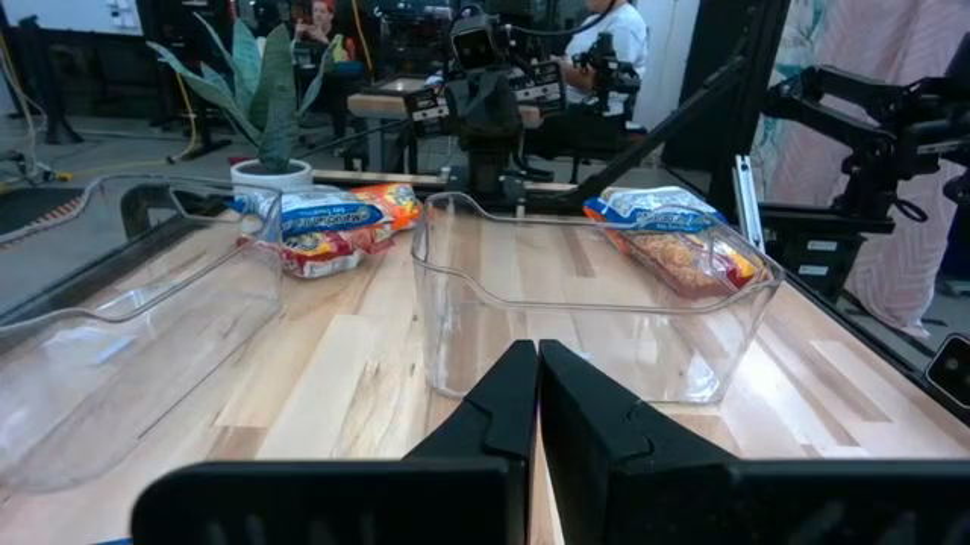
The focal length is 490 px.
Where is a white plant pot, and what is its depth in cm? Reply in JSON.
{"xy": [250, 173], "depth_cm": 63.2}
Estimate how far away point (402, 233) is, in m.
0.673
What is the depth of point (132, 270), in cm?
51.8
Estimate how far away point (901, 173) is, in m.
0.738
